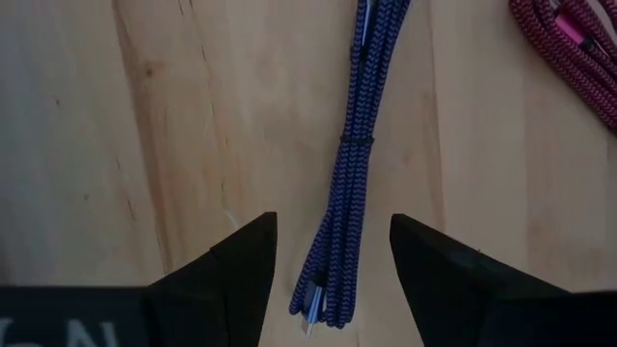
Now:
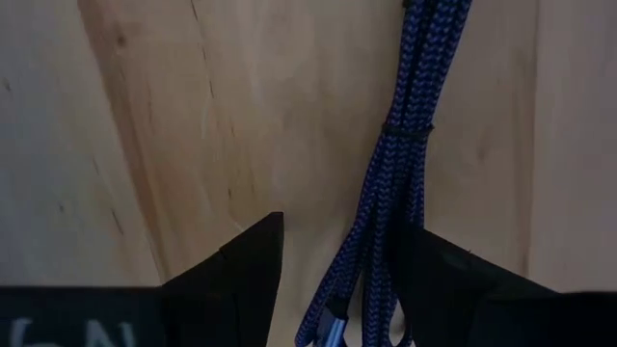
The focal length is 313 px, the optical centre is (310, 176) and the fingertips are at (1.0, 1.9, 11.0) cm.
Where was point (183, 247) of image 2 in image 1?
[184, 231]
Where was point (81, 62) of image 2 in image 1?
[120, 86]
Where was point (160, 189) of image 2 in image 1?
[169, 186]
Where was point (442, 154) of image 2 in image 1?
[379, 160]
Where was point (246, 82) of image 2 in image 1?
[238, 107]
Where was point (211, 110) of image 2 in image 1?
[211, 124]
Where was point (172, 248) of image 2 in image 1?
[174, 233]
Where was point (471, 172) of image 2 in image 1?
[399, 171]
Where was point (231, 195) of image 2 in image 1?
[223, 188]
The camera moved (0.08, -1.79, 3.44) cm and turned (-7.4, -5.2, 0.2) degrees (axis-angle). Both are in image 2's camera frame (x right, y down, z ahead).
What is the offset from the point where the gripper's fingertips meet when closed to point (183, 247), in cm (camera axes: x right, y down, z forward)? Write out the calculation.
Match in image 1: (184, 231)
Lens distortion: small
With the camera's turn undone = (184, 231) rotated by (7.4, 5.2, -0.2) degrees = (218, 189)
Shift in y = 189 - 247 = -58 px
Pixels from centre = 189 - 176 = 13 px
Depth = (focal length * move down - pixels from centre * move ahead) / shift = (313 * (-1.79) - 13 * 3.44) / (-58) = (-560.27 - 44.72) / (-58) = -604.99 / (-58) = 10.4 cm
Right of the camera = (x - centre x) * depth / focal length = (183 - 310) * 10.4 / 313 = -4.2 cm
Down from the camera = (y - centre y) * depth / focal length = (247 - 176) * 10.4 / 313 = 2.4 cm
From the fingertips = (right, down, depth) - fingertips = (-4.2, 2.4, 10.4) - (1.0, 1.9, 11.0) = (-5.2, 0.5, -0.6) cm
Between the fingers? no
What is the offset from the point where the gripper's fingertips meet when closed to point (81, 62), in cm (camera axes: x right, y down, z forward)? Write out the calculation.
Match in image 1: (120, 86)
Lens distortion: small
With the camera's turn undone = (120, 86) rotated by (7.4, 5.2, -0.2) degrees = (149, 47)
Shift in x = 149 - 81 = 68 px
Pixels from centre = 149 - 310 = -161 px
Depth = (focal length * move right - pixels from centre * move ahead) / shift = (313 * 0.08 - (-161) * 3.44) / 68 = (25.04 - (-553.84)) / 68 = 578.88 / 68 = 8.5 cm
Right of the camera = (x - centre x) * depth / focal length = (81 - 310) * 8.5 / 313 = -6.2 cm
Down from the camera = (y - centre y) * depth / focal length = (62 - 176) * 8.5 / 313 = -3.1 cm
From the fingertips = (right, down, depth) - fingertips = (-6.2, -3.1, 8.5) - (1.0, 1.9, 11.0) = (-7.2, -5.0, -2.5) cm
Between the fingers? no
